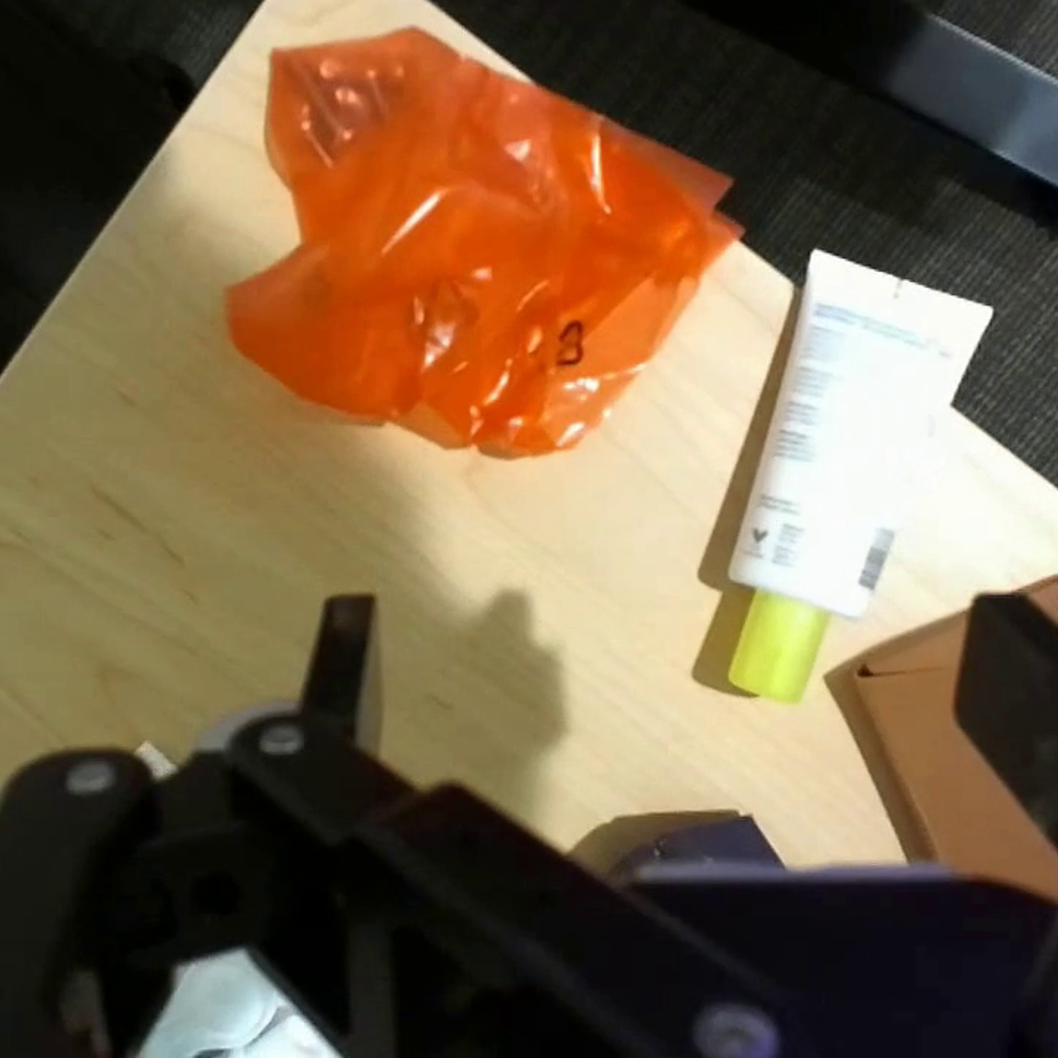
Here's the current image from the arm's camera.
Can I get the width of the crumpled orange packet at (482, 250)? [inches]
4.9
